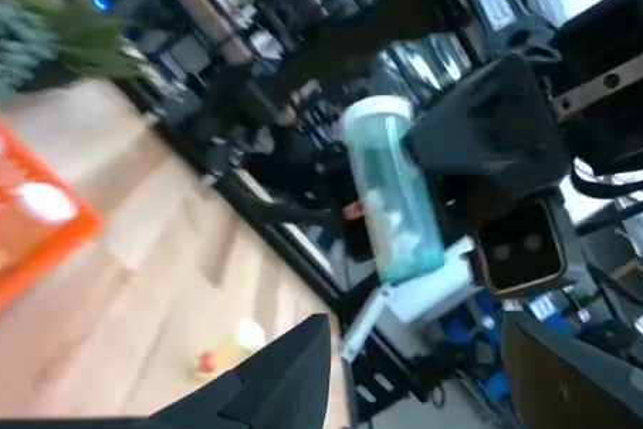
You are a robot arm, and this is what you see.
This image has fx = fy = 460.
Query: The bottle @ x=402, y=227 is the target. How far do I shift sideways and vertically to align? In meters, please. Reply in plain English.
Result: 0.003 m to the left and 0.010 m up, roughly.
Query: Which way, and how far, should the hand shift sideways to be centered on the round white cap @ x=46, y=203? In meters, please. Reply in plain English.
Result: It's 0.204 m to the left.
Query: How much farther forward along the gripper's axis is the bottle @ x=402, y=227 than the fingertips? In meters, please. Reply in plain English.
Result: Roughly 0.053 m.
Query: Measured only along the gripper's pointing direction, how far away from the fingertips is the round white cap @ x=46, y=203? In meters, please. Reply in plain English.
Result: About 0.161 m, forward only.
